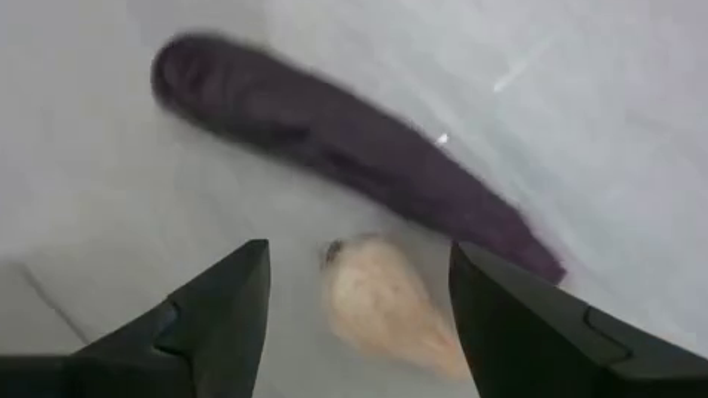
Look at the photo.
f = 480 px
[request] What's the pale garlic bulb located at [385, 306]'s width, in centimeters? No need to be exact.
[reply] 3
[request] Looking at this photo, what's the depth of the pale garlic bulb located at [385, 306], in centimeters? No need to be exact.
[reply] 15
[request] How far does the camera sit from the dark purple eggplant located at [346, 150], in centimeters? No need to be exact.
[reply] 16
